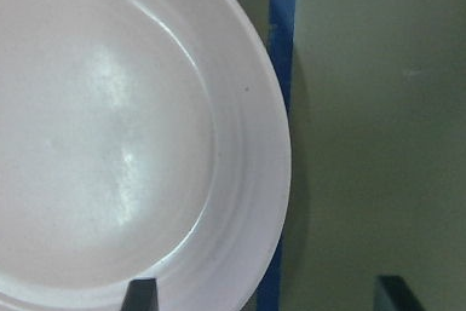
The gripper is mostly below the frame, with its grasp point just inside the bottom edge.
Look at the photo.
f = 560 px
Does the cream-white plate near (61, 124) lie closer than 2.2in to the tips of the claw? Write 1 for yes and 0 for no.
0

